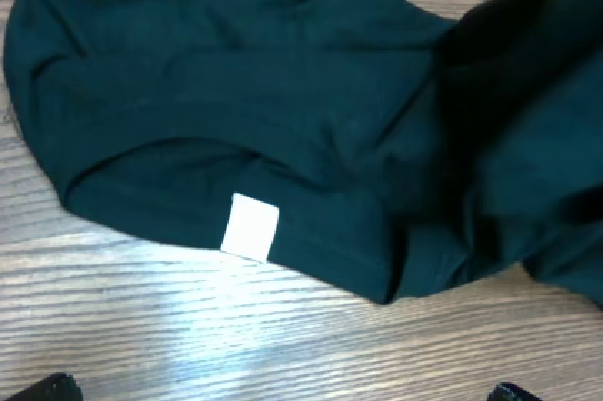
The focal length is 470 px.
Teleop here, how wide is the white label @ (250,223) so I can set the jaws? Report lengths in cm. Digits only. 2.6
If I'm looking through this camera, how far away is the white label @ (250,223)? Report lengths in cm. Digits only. 26.0
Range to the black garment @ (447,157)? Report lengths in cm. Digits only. 29.8
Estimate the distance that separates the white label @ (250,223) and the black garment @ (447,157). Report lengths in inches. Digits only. 5.4
